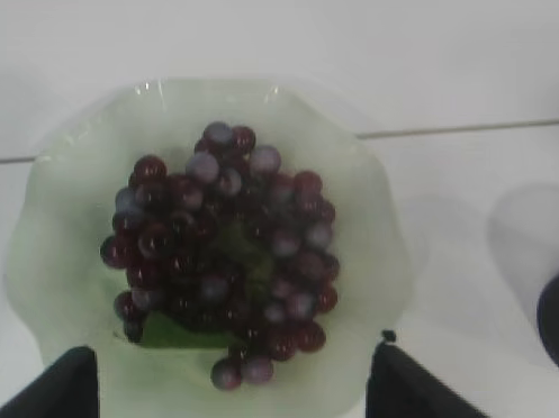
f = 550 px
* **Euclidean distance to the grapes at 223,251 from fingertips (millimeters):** 197
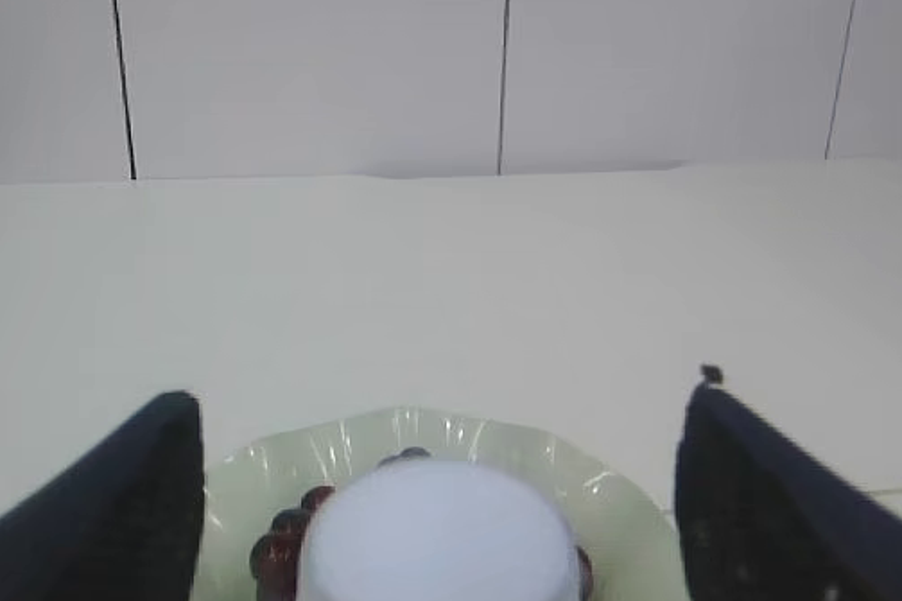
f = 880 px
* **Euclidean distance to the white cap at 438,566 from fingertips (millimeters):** 15
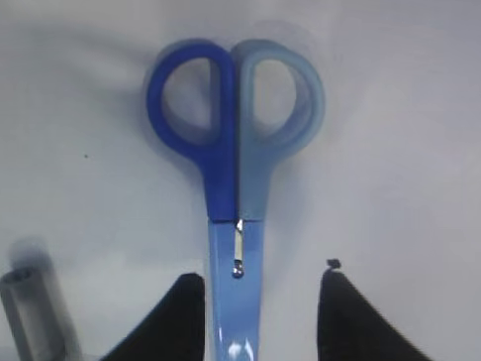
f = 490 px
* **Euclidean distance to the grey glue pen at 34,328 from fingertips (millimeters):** 81
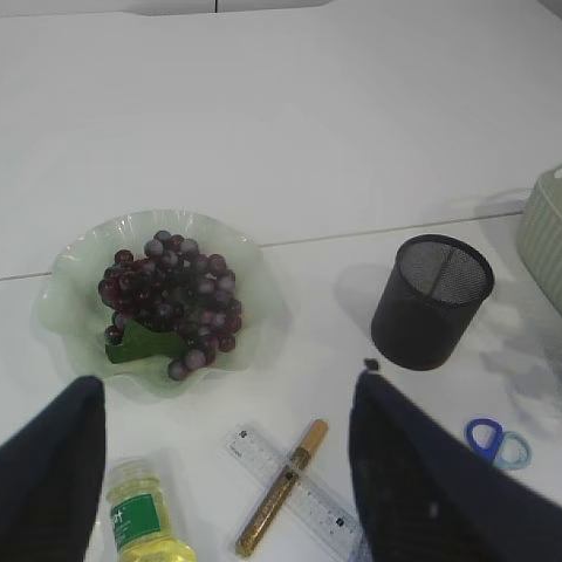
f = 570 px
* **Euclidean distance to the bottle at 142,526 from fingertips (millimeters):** 321
